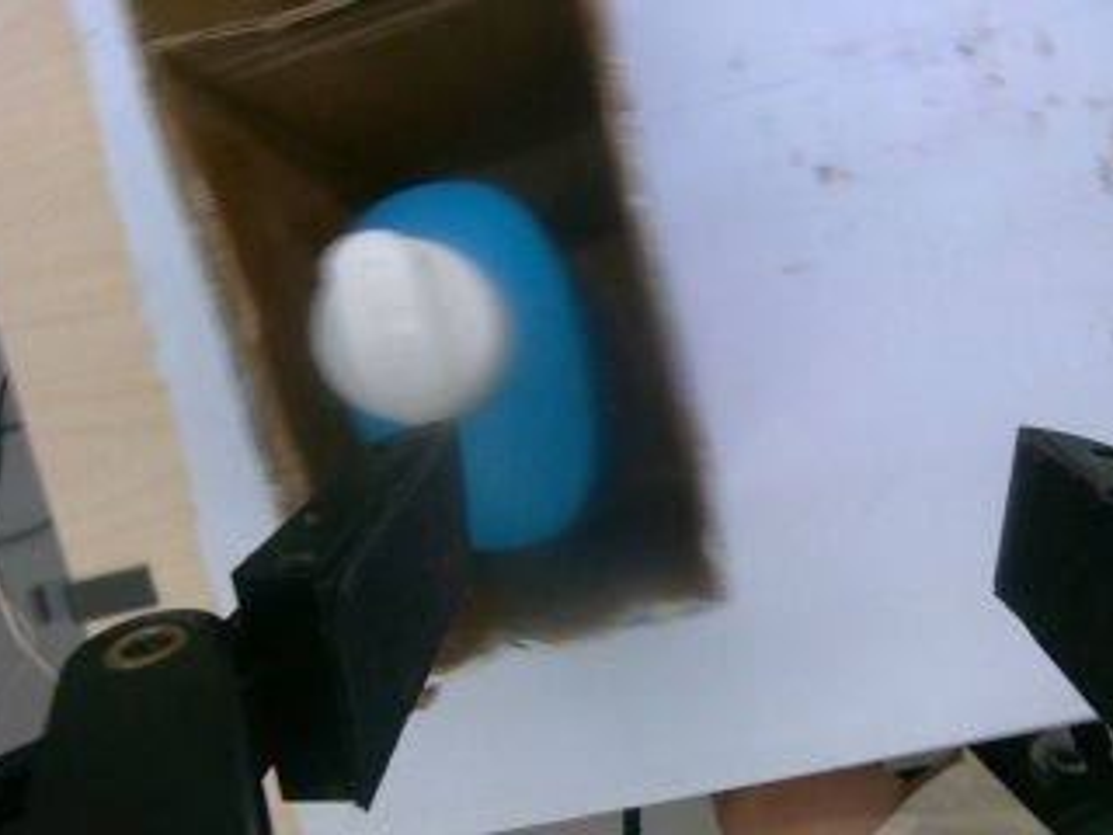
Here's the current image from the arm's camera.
Would the white cap at (405, 325) make it through a 60 millimetres-wide passage? Yes or no? Answer: Yes.
Let me know the depth of the box at (259, 193). Tell me briefly. Answer: Approximately 187 millimetres.
What's the depth of the bottle at (530, 408) in this frame? Tell me briefly. Answer: About 154 millimetres.
